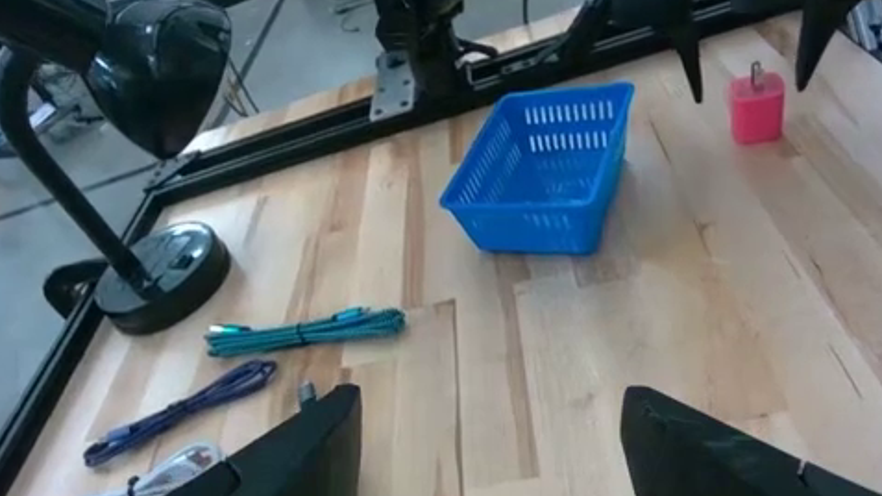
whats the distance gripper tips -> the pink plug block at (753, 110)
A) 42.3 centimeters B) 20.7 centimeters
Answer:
A
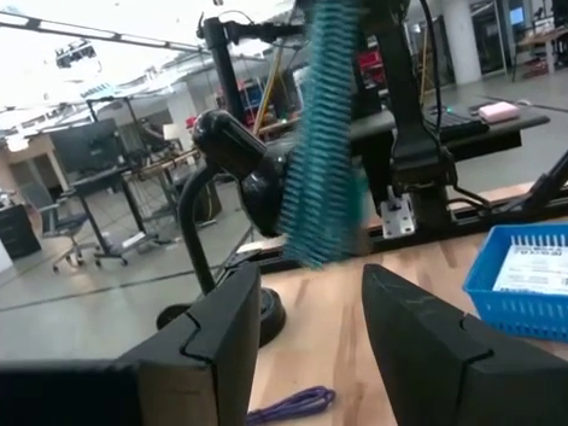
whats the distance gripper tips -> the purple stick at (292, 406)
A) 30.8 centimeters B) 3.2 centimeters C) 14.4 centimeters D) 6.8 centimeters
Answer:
A
